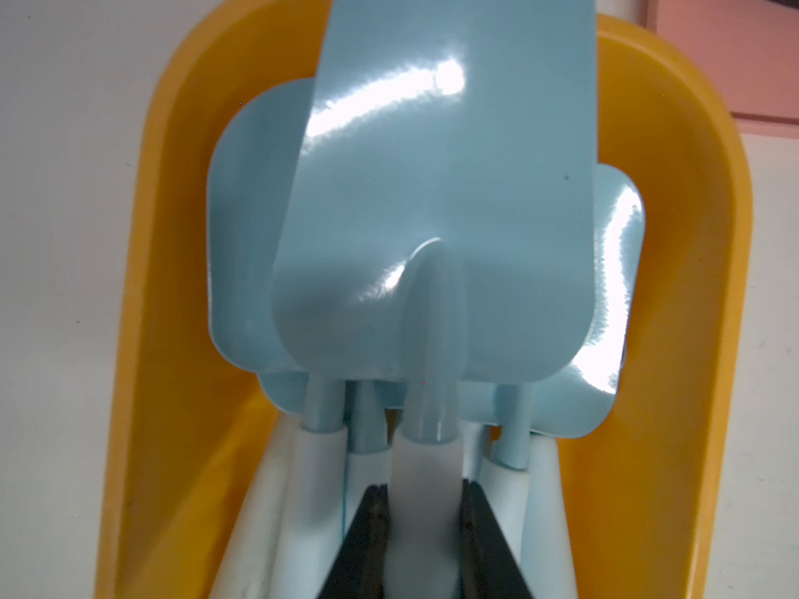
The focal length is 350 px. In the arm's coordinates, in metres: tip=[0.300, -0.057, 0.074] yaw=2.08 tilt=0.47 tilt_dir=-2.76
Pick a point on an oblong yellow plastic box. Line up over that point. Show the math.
Oblong yellow plastic box: at (685, 321)
Going straight down, the gripper lands at: (423, 497)
Gap right in the image ≈ 0.082 m
Gap up in the image ≈ 0.044 m
Image right, in the arm's axes = (cos(yaw), sin(yaw)) = (cos(2.08), sin(2.08)) = (-0.487, 0.873)
Image up, in the arm's axes = (-sin(yaw), cos(yaw)) = (-0.873, -0.487)
Move = gap right × image right + gap up × image up = 0.082 × (-0.487, 0.873) + 0.044 × (-0.873, -0.487) = (-0.078, 0.050) m
New position = tip + move = (0.300, -0.057) + (-0.078, 0.050) = (0.222, -0.007) m
Length of the move = √((-0.078)² + 0.050²) = 0.093 m
Lined up before the move (within 0.02 m)? 0.093 ≥ 0.02, so no
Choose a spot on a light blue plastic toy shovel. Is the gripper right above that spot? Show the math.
Light blue plastic toy shovel: at (432, 214)
Going straight down, the gripper lands at: (423, 497)
Gap right in the image ≈ 0.003 m
Gap up in the image ≈ 0.071 m
Image right, in the arm's axes = (cos(yaw), sin(yaw)) = (cos(2.08), sin(2.08)) = (-0.487, 0.873)
Image up, in the arm's axes = (-sin(yaw), cos(yaw)) = (-0.873, -0.487)
Move = gap right × image right + gap up × image up = 0.003 × (-0.487, 0.873) + 0.071 × (-0.873, -0.487) = (-0.063, -0.032) m
New position = tip + move = (0.300, -0.057) + (-0.063, -0.032) = (0.237, -0.089) m
Length of the move = √((-0.063)² + (-0.032)²) = 0.071 m
Lined up (within 0.02 m)? 0.071 ≥ 0.02, so no
